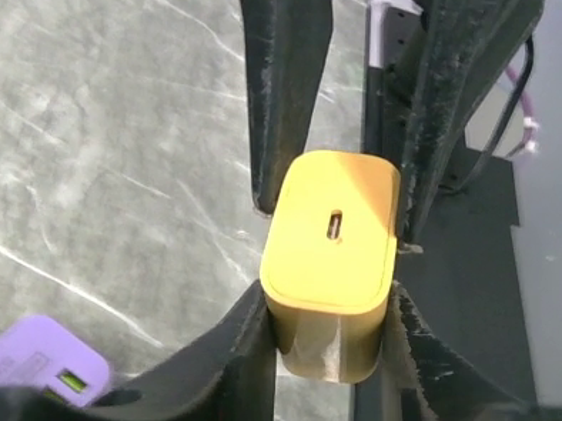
[request] How wide is the yellow charger plug where the fingers would close on it? Answer in centimeters. Roughly is fine.
[reply] ~3 centimetres.
[request] How long does the yellow charger plug measure from end to end? Answer in centimeters. Roughly is fine.
[reply] ~5 centimetres.
[request] Judging from the image, how far is the yellow charger plug at [333, 241] from the purple power strip at [37, 354]? Answer in centimeters. Roughly is fine.
[reply] ~18 centimetres.
[request] How far does the purple power strip lie from the point of view of this shot? Answer in centimeters. Roughly is fine.
[reply] ~24 centimetres.
